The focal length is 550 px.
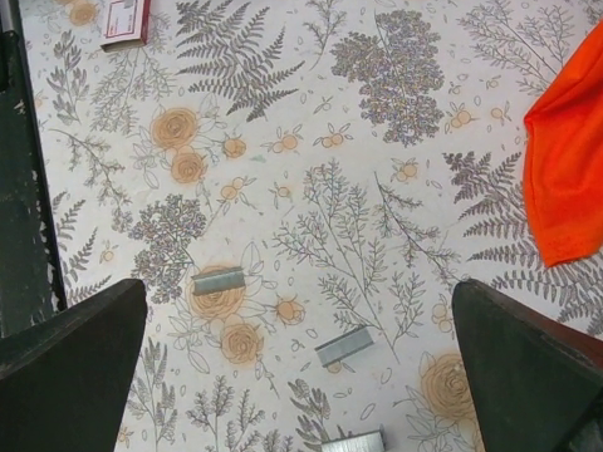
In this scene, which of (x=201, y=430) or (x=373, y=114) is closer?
(x=201, y=430)

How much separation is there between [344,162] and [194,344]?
0.170 meters

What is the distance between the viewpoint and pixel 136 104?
46.0cm

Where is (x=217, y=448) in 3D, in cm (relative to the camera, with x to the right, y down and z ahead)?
(-5.3, 14.0, 34.1)

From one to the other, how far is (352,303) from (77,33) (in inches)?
14.36

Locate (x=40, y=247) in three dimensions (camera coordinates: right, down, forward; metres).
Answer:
(-0.201, 0.017, 0.418)

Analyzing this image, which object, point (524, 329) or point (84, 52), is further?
point (84, 52)

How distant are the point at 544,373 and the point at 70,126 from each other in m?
0.452

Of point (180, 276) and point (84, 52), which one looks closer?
point (180, 276)

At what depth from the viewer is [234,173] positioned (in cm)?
41.8

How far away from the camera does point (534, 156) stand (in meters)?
0.371

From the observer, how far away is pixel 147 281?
394 mm

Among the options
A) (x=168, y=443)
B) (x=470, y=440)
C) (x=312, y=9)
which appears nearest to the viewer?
(x=470, y=440)

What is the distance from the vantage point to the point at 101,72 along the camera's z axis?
480 mm

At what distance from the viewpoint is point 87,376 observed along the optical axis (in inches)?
4.30

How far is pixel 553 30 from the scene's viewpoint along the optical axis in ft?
1.389

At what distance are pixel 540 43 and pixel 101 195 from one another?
0.364 m

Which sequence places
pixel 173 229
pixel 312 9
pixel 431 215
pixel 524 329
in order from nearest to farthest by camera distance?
pixel 524 329 → pixel 431 215 → pixel 173 229 → pixel 312 9

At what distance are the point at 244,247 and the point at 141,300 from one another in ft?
0.799

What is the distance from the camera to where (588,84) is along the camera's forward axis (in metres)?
0.342

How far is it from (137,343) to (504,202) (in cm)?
29.9

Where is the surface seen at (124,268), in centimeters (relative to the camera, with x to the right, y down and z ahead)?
(-13.0, 3.1, 40.1)

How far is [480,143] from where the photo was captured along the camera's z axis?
39.5 cm
